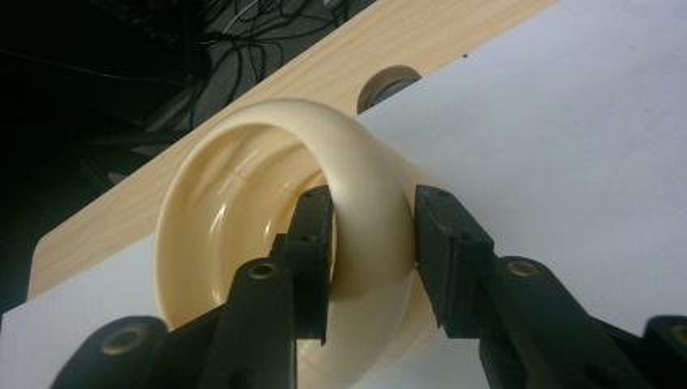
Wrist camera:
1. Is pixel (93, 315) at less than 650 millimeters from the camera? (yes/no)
Yes.
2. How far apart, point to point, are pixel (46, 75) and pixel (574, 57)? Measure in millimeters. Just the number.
1425
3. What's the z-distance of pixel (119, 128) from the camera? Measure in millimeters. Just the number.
1400
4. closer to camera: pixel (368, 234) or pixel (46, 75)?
pixel (368, 234)
